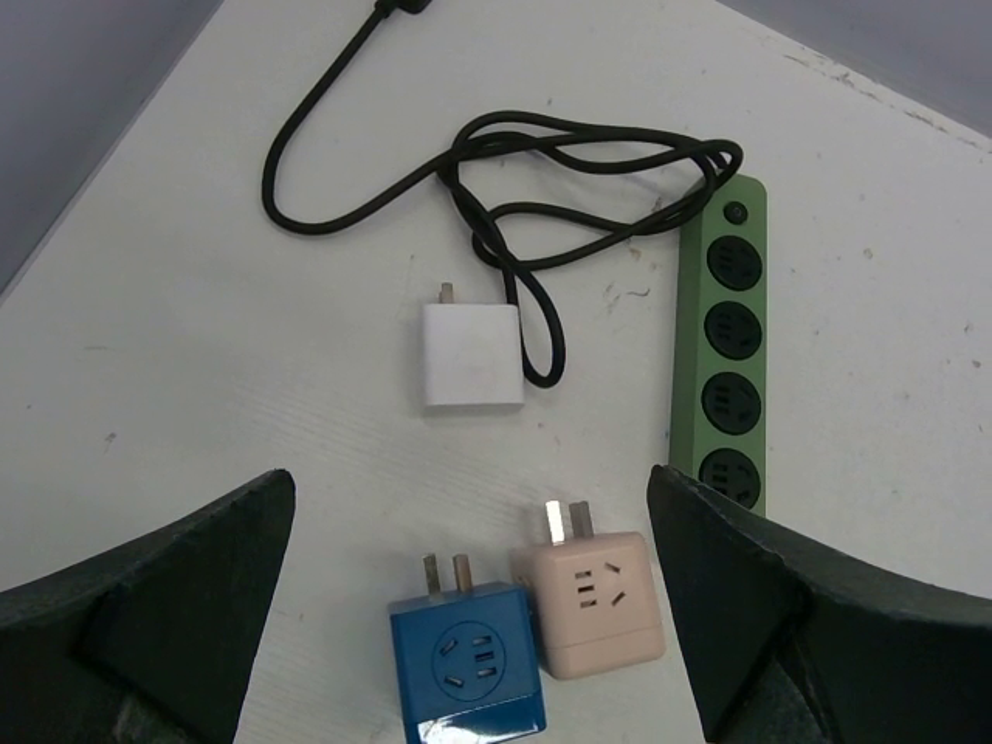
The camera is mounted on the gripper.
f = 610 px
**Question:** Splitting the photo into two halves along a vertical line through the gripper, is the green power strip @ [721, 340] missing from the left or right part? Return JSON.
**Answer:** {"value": "left"}

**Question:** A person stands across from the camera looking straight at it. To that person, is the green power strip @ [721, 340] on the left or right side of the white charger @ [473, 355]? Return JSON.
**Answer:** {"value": "left"}

